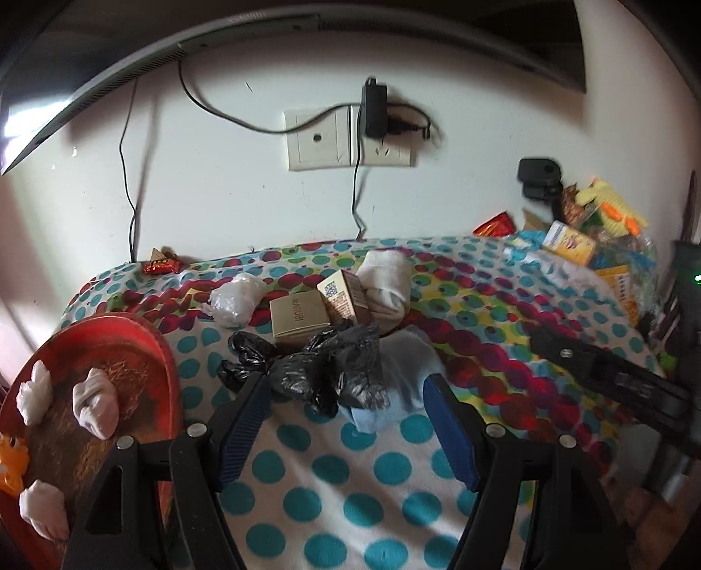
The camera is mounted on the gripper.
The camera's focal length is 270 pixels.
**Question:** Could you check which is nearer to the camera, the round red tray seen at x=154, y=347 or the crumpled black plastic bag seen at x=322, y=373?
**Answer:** the crumpled black plastic bag

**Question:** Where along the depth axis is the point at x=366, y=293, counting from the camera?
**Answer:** approximately 24 cm

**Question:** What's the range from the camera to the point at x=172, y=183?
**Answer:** approximately 30 cm

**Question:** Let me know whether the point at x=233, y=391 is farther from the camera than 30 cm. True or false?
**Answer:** false

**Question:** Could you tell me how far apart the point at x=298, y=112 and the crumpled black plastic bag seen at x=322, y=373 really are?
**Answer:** approximately 31 cm

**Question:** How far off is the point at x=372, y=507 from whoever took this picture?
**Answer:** approximately 13 cm

